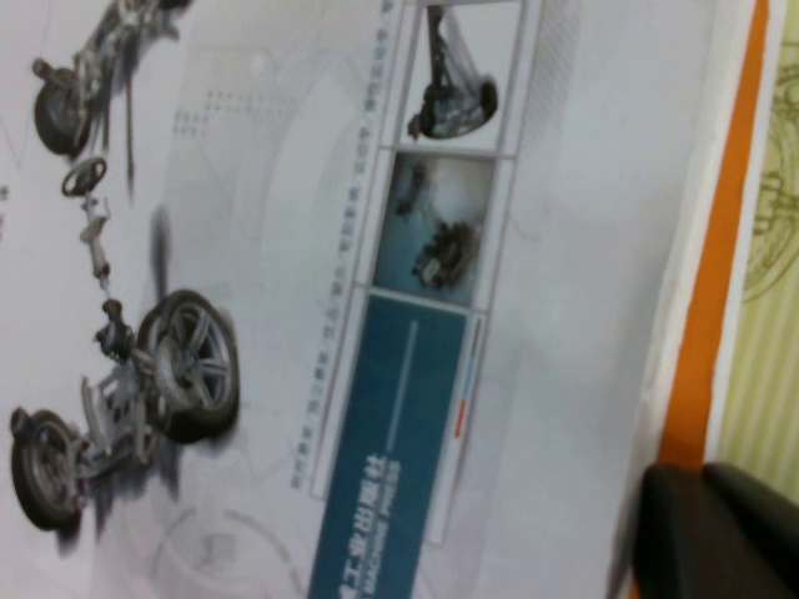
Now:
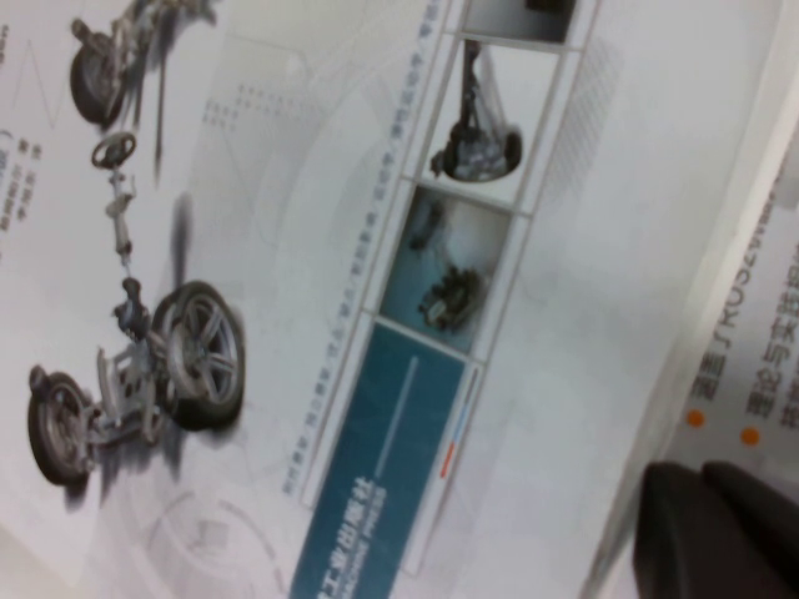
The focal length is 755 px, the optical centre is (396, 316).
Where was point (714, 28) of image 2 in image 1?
out of view
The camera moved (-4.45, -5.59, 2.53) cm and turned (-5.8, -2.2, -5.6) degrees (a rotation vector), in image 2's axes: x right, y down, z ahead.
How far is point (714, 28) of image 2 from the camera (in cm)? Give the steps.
Same point in image 1: out of view, so can't triangulate
Depth by eye ≈ 10.3 cm
